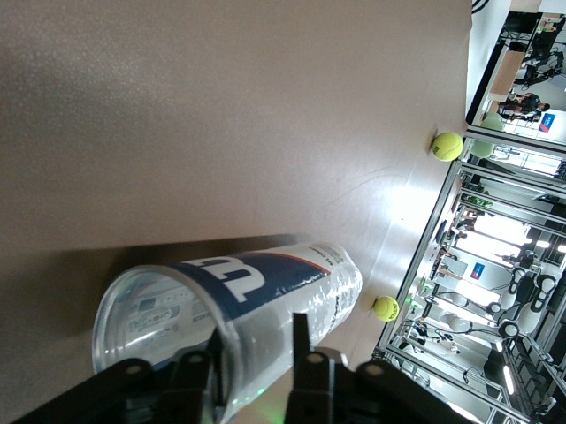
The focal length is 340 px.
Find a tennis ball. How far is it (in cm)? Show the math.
Pixel: (447, 145)
Endpoints: (432, 147), (462, 147)
Size in the image = 462 − 432 = 30 px
Actual size ≈ 6.8 cm
Depth = focal length × actual size ÷ size in the image = 340 × 6.8 ÷ 30 = 77.1 cm
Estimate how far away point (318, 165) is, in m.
0.310
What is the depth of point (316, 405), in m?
0.089
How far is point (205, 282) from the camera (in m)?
0.141
